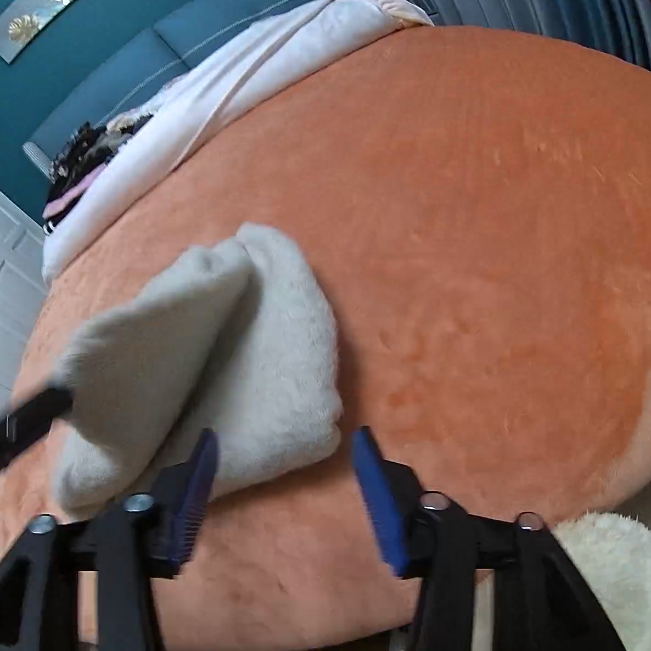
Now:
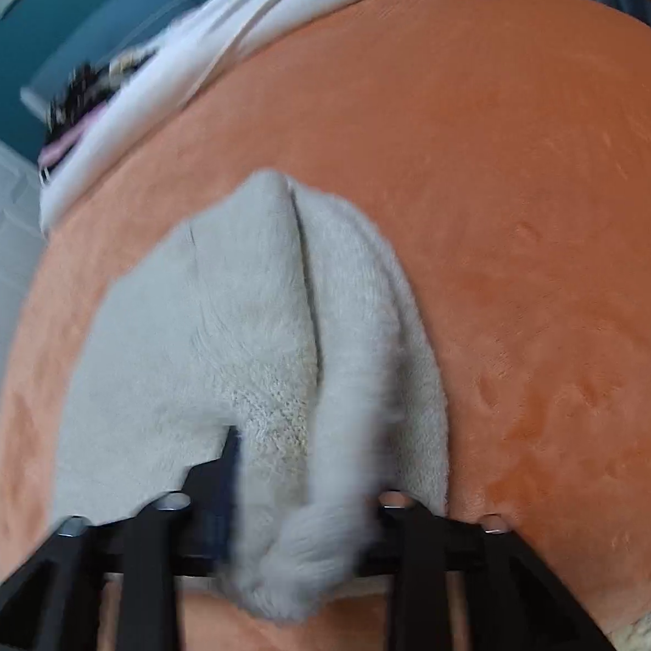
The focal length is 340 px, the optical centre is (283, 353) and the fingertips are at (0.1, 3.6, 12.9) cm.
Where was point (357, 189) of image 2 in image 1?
[304, 227]
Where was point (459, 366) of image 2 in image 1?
[365, 327]
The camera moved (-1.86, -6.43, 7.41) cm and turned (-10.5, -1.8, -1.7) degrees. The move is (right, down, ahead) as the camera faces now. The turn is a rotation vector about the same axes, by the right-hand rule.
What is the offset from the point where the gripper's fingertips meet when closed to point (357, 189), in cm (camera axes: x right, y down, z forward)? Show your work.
In image 1: (304, 227)
Lens distortion: too large to triangulate
Estimated depth ≈ 22.8 cm
Right of the camera ≈ 5.4 cm
Down from the camera ≈ -12.3 cm
From the fingertips = (right, down, depth) − fingertips = (5.4, -12.3, 22.8) − (0.1, 3.6, 12.9) = (5.3, -15.9, 9.9) cm
Between the fingers? no
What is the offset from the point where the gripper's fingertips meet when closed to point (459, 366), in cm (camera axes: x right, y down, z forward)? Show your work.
In image 1: (365, 327)
Lens distortion: significant, but it mostly cancels in the depth
Corrected for the turn = (365, 327) rotated by (10.5, 1.8, 1.7) degrees = (381, 265)
Shift in y = 265 − 366 = -101 px
Pixels from centre = 265 − 353 = -88 px
Depth = (focal length × move down − pixels from centre × move ahead) ÷ shift = (340 × (-6.43) − (-88) × 7.41) ÷ (-101) = (-2186.2 − (-652.08)) ÷ (-101) = -1534.12 ÷ (-101) = 15.2 cm
Right of the camera ≈ 8.7 cm
Down from the camera ≈ 0.7 cm
From the fingertips = (right, down, depth) − fingertips = (8.7, 0.7, 15.2) − (0.1, 3.6, 12.9) = (8.6, -2.9, 2.3) cm
Between the fingers? no
